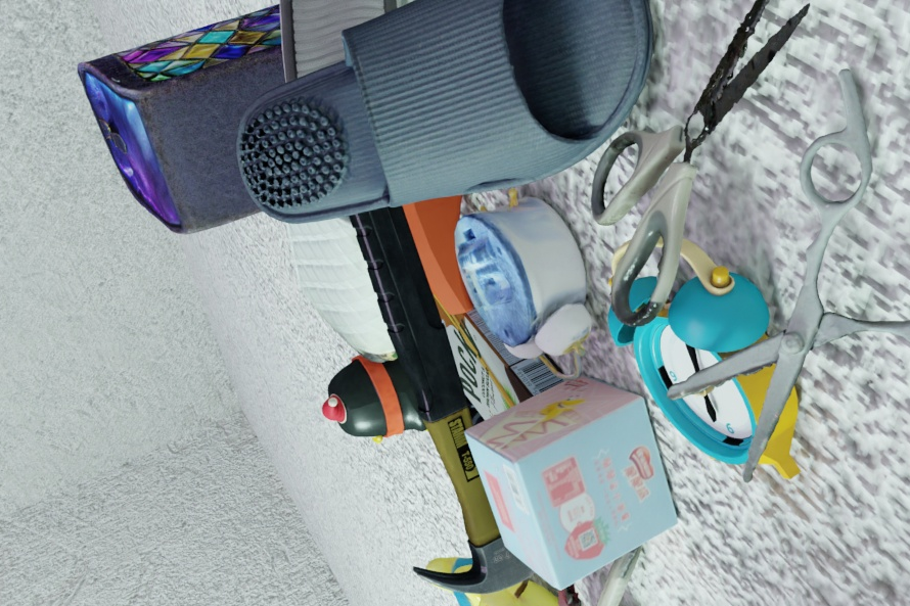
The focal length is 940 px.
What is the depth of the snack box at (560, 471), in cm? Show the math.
Endpoints: (545, 391), (607, 565)
Real size ≈ 11.8 cm
Size in the image = √((607 − 545)² + (565 − 391)²) = 185 px
Distance from the camera = focal length × real size / size in the image = 940 × 11.8 / 185 = 60.0 cm
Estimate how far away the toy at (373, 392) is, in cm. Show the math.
Endpoints: (322, 406), (417, 406)
Real size ≈ 10.0 cm
Size in the image = 417 − 322 = 95 px
Distance from the camera = focal length × real size / size in the image = 940 × 10.0 / 95 = 98.9 cm
